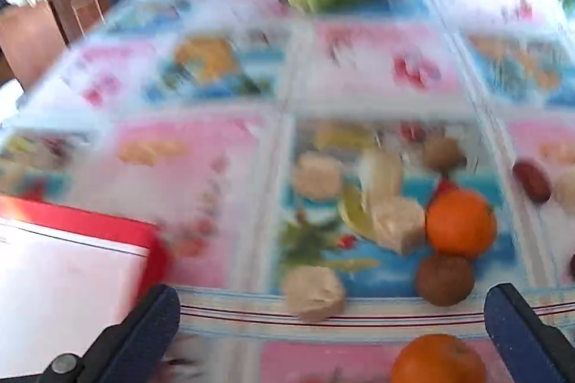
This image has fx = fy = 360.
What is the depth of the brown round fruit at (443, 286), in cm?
14.9
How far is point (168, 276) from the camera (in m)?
0.164
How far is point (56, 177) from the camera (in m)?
0.213
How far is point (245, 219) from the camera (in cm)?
18.6
